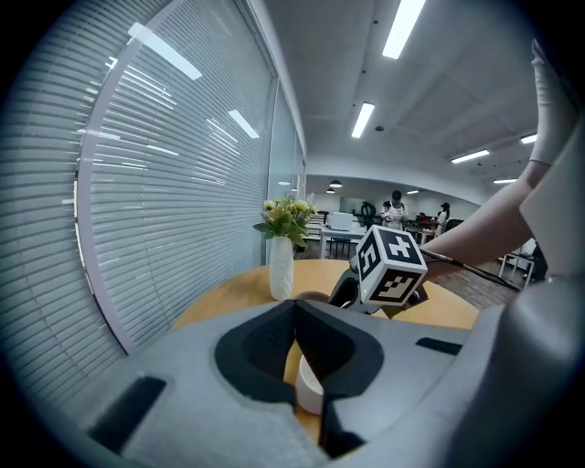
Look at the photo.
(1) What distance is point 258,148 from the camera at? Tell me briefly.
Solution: From where the picture was taken, point 258,148 is about 35.7 in away.
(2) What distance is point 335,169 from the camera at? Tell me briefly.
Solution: From where the picture was taken, point 335,169 is about 157.1 in away.
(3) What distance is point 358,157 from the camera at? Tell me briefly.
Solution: From where the picture was taken, point 358,157 is about 146.1 in away.
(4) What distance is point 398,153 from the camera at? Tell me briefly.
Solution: From where the picture was taken, point 398,153 is about 131.2 in away.
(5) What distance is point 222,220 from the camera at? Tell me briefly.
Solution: From where the picture was taken, point 222,220 is about 25.8 in away.
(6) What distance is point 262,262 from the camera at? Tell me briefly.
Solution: From where the picture was taken, point 262,262 is about 50.0 in away.
